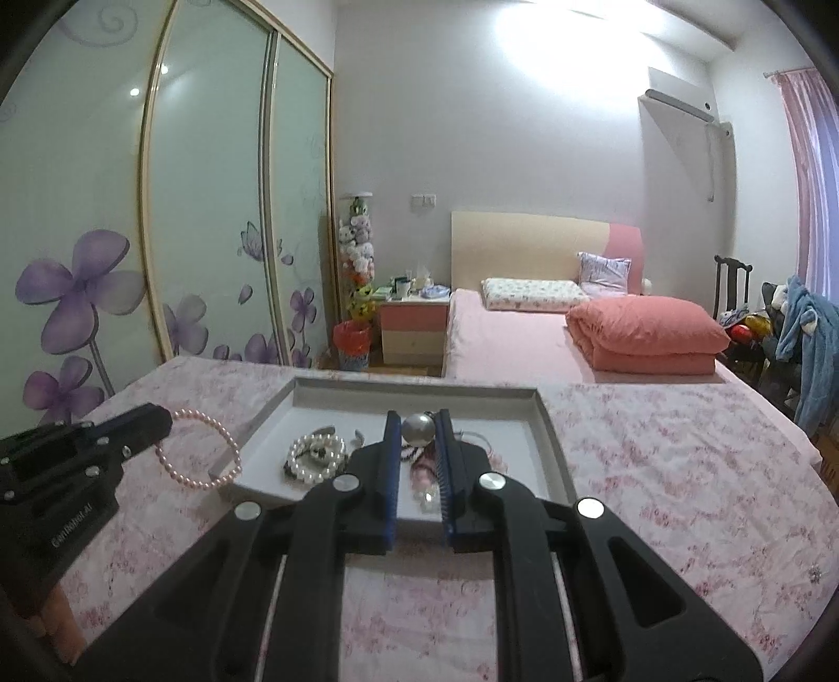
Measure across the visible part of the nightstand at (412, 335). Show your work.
Physical span ~ 47.0 cm
Endpoints: (411, 364), (414, 295)
Span in pixels = sqrt((414 - 411)**2 + (364 - 295)**2) = 69 px
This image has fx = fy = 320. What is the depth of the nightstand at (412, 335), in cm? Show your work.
Distance = focal length * physical span / span in pixels = 320 * 47.0 / 69 = 218.0 cm
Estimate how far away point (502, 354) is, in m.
1.290
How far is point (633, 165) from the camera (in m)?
1.779
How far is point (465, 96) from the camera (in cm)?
180.5
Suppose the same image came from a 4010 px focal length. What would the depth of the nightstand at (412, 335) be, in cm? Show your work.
Distance = focal length * physical span / span in pixels = 4010 * 47.0 / 69 = 2731.4 cm
